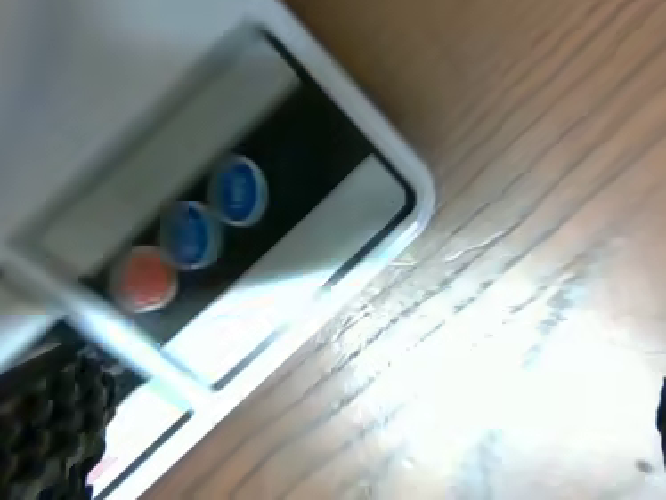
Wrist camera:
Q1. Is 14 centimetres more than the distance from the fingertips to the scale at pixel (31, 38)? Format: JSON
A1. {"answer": true}

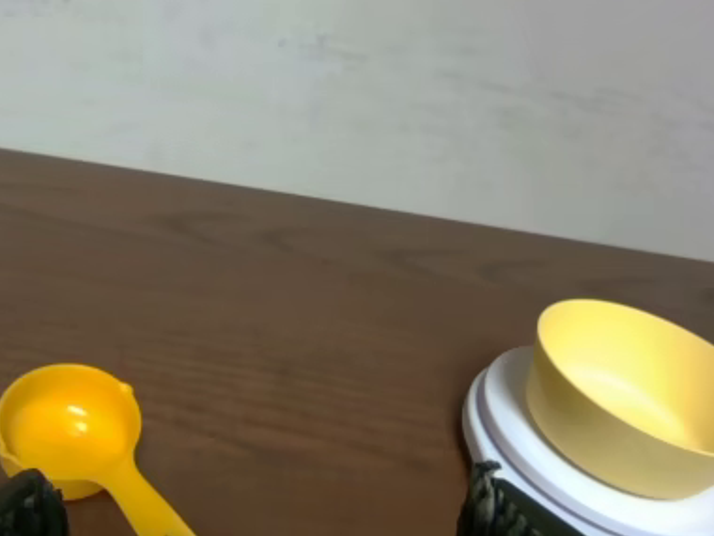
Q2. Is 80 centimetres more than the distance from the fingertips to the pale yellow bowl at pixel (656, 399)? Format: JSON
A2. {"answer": true}

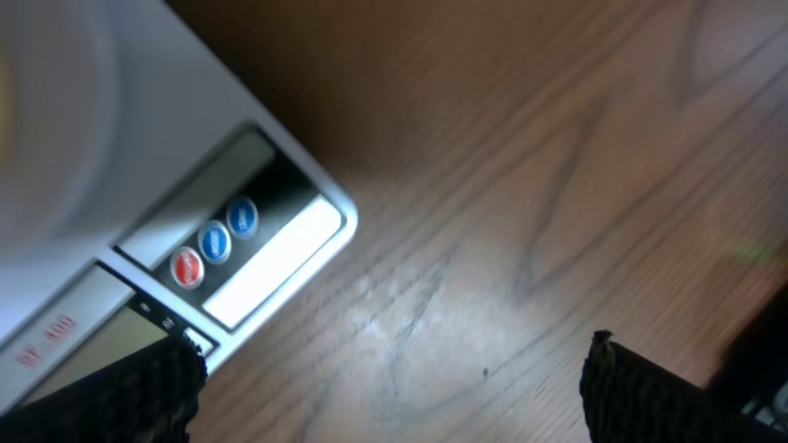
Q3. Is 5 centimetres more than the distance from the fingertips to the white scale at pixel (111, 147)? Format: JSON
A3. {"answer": false}

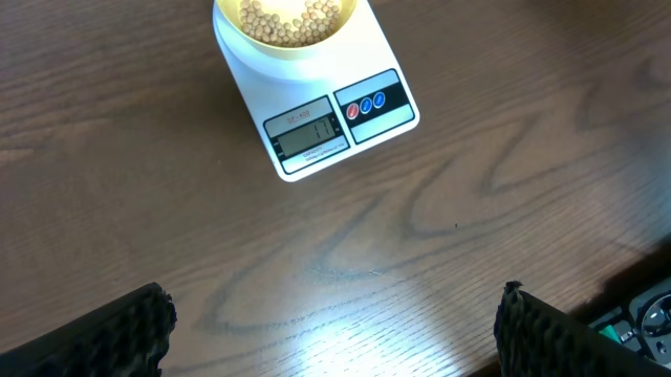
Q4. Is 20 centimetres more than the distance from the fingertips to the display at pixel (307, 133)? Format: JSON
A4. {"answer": false}

